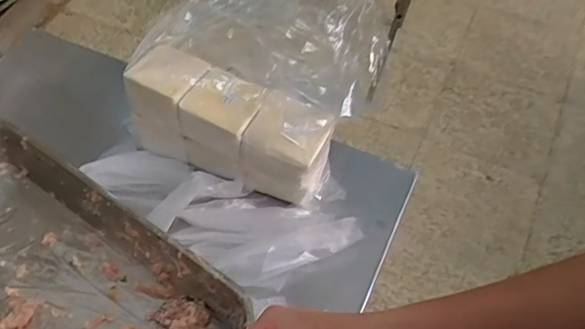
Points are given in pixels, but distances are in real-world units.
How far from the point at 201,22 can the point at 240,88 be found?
0.101 metres

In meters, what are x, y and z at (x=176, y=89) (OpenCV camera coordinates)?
(-0.151, -0.097, 0.666)

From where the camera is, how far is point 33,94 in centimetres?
95.1

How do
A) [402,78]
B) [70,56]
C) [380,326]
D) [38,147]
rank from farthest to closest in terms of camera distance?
[402,78] > [70,56] > [38,147] > [380,326]

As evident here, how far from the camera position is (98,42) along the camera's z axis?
225.1 centimetres

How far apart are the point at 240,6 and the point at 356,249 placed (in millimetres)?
368

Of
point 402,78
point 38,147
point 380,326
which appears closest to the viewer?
point 380,326

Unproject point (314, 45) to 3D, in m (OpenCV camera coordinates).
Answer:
(0.027, -0.172, 0.789)

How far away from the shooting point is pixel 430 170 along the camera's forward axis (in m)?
2.138

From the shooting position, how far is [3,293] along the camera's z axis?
2.022 feet

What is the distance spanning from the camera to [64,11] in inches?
88.46

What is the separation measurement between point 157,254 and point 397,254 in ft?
4.392

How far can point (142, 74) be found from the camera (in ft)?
2.197

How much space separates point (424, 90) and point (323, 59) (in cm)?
175.1

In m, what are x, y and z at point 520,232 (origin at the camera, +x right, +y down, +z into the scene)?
(0.815, 0.256, 2.057)

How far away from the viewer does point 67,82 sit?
0.938 metres

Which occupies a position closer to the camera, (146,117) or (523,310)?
(523,310)

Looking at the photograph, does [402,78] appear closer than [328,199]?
No

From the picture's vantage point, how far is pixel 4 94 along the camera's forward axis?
3.104 feet

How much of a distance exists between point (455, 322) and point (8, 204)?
0.600 meters

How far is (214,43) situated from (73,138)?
44.5 cm

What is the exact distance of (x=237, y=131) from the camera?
654 millimetres

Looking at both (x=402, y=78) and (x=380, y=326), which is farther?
(x=402, y=78)
